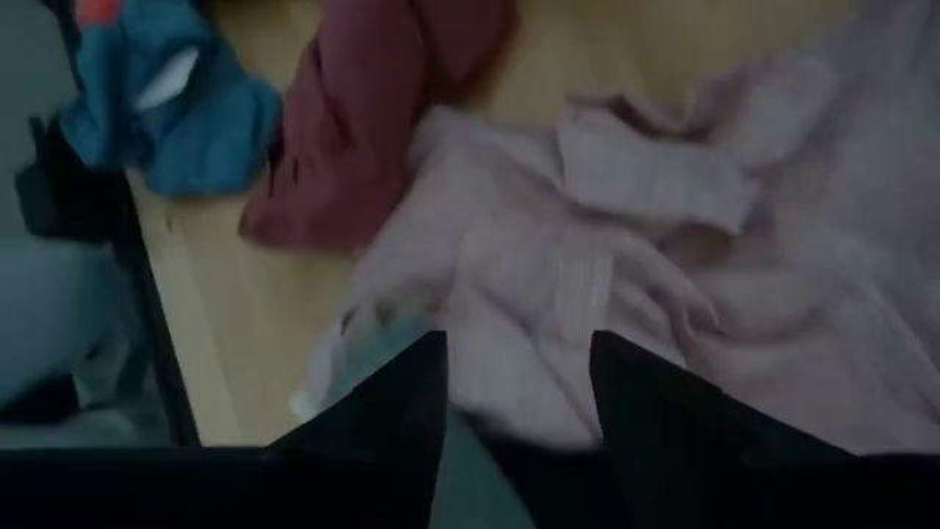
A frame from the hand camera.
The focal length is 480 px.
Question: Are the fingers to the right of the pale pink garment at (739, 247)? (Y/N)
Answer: N

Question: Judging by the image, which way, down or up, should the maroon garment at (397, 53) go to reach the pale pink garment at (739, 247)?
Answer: Down

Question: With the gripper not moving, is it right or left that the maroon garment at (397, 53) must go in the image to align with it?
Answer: Right

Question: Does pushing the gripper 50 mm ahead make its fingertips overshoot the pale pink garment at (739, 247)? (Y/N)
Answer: N

